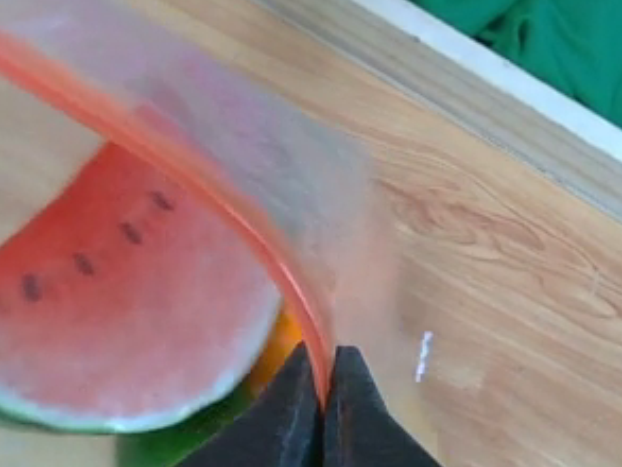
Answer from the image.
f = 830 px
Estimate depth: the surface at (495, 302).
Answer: The camera is 41.9 cm from the surface at (495, 302).
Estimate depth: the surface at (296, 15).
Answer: The camera is 44.3 cm from the surface at (296, 15).
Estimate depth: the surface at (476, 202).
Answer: The camera is 43.4 cm from the surface at (476, 202).
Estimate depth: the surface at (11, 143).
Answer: The camera is 41.8 cm from the surface at (11, 143).
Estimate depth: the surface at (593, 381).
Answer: The camera is 41.3 cm from the surface at (593, 381).
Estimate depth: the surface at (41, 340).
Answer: The camera is 20.5 cm from the surface at (41, 340).
